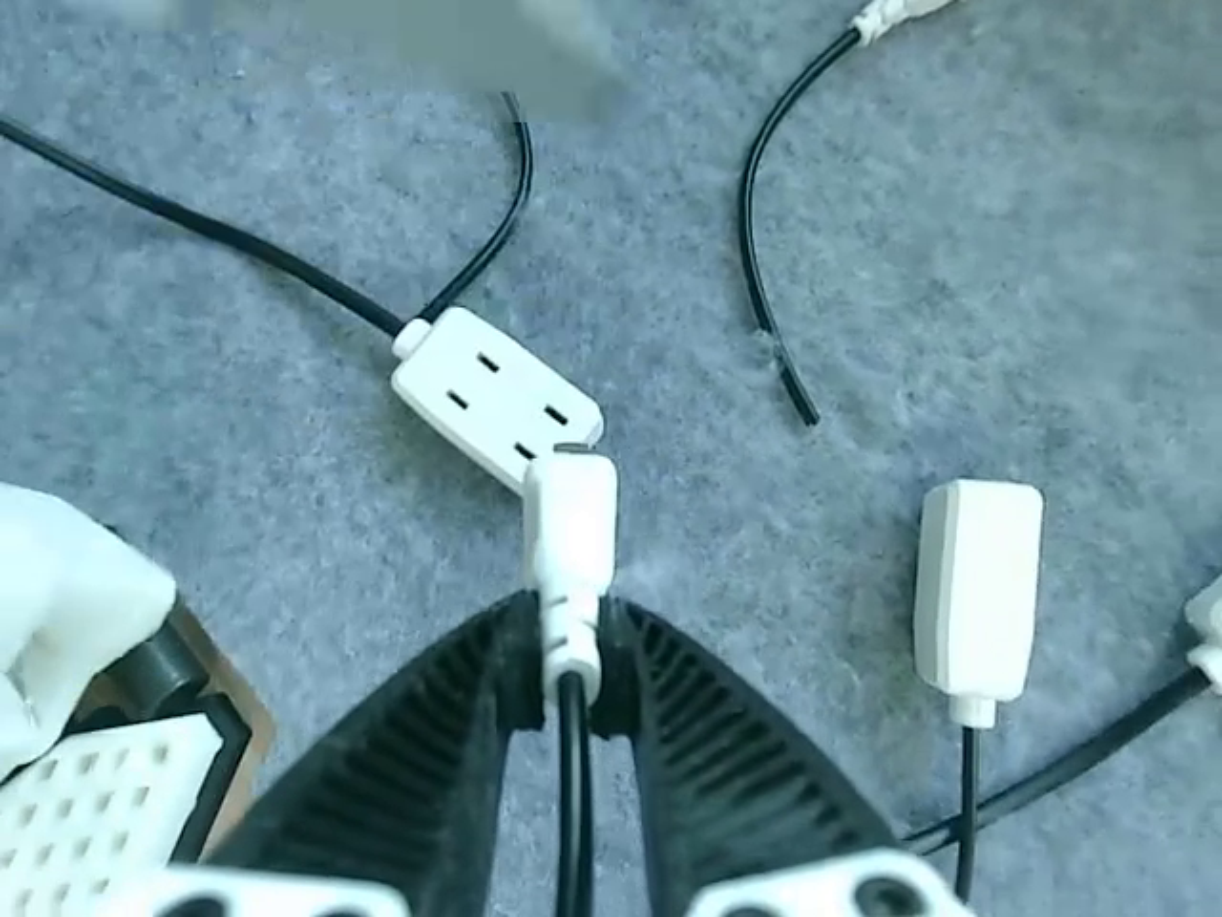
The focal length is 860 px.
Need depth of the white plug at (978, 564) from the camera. The white plug at (978, 564) sits about 19.2 centimeters away.
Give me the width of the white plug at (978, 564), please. It measures about 2.6 centimeters.
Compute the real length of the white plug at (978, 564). About 5.6 centimeters.
